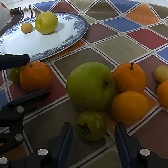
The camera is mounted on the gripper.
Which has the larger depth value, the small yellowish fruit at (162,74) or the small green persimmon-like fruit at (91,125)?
small yellowish fruit
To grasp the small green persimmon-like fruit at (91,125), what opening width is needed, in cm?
2.8
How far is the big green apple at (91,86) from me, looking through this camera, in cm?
12.2
